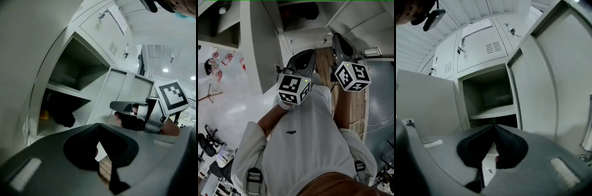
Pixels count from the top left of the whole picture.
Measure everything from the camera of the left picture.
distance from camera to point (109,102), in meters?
roughly 0.307 meters
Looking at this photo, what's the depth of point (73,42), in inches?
roughly 8.3 inches
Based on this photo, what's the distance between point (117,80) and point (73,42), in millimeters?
roughly 284 millimeters
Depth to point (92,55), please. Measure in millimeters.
roughly 285 millimeters
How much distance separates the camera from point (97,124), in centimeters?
roughly 9.9 centimeters
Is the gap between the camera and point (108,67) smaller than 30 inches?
yep
